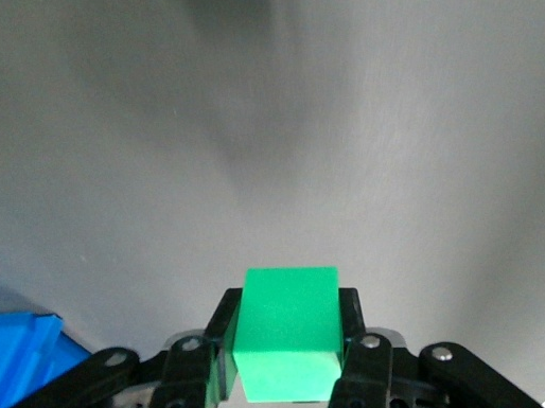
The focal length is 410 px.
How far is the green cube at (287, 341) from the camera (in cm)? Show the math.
Physical size ≈ 4.6 cm
Edge pixels: (287, 267), (287, 402)
Size in the image = 402 − 267 = 135 px
Distance = focal length × physical size / size in the image = 410 × 4.6 / 135 = 14.0 cm
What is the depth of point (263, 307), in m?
0.139
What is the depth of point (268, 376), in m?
0.135
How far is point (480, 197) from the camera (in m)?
0.291
